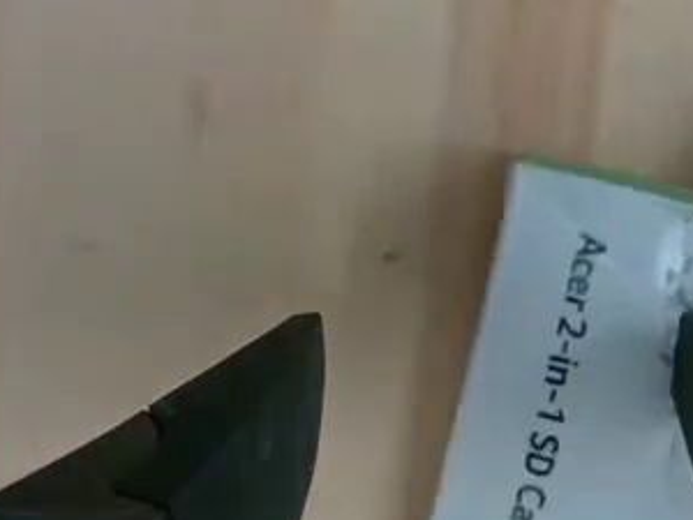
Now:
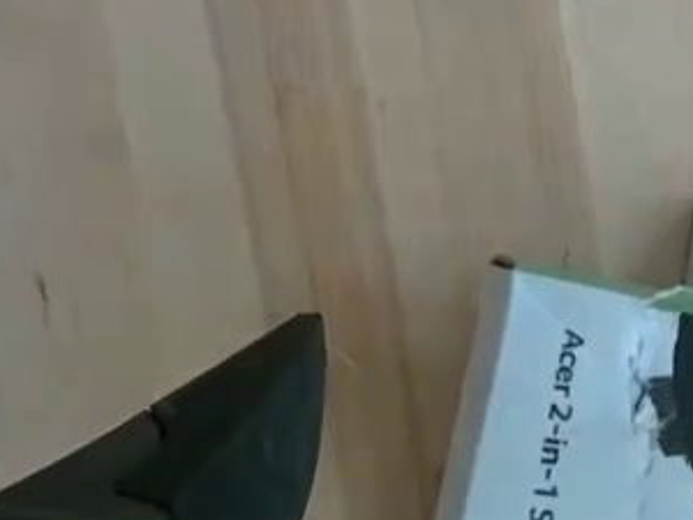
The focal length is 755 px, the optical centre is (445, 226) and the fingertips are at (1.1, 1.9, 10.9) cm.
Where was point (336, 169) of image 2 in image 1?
[556, 60]
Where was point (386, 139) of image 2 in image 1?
[621, 43]
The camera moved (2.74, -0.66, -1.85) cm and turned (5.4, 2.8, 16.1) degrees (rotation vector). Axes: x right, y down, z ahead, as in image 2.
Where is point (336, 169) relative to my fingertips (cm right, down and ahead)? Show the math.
In image 1: (556, 60)
Lens distortion: small
Without the rotation = (556, 60) rotated by (-5.4, -2.8, -16.1) degrees = (478, 114)
Shift in x = 478 - 336 = 142 px
Pixels from centre = 478 - 445 = 33 px
Depth = (focal length * move right - pixels from centre * move ahead) / shift = (755 * 2.74 - 33 * (-1.85)) / 142 = (2068.7 - (-61.05)) / 142 = 2129.75 / 142 = 15.0 cm
Right of the camera = (x - centre x) * depth / focal length = (336 - 445) * 15.0 / 755 = -2.2 cm
Down from the camera = (y - centre y) * depth / focal length = (169 - 226) * 15.0 / 755 = -1.1 cm
Offset = (right, down, depth) - fingertips = (-2.2, -1.1, 15.0) - (1.1, 1.9, 10.9) = (-3.3, -3.0, 4.1) cm
Between the fingers? no
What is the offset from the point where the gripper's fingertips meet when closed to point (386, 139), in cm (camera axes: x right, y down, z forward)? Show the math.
In image 1: (621, 43)
Lens distortion: small
Without the rotation = (621, 43) rotated by (-5.4, -2.8, -16.1) degrees = (534, 82)
Shift in x = 534 - 386 = 148 px
Pixels from centre = 534 - 445 = 89 px
Depth = (focal length * move right - pixels from centre * move ahead) / shift = (755 * 2.74 - 89 * (-1.85)) / 148 = (2068.7 - (-164.65)) / 148 = 2233.35 / 148 = 15.1 cm
Right of the camera = (x - centre x) * depth / focal length = (386 - 445) * 15.1 / 755 = -1.2 cm
Down from the camera = (y - centre y) * depth / focal length = (139 - 226) * 15.1 / 755 = -1.7 cm
Offset = (right, down, depth) - fingertips = (-1.2, -1.7, 15.1) - (1.1, 1.9, 10.9) = (-2.3, -3.6, 4.2) cm
Between the fingers? no
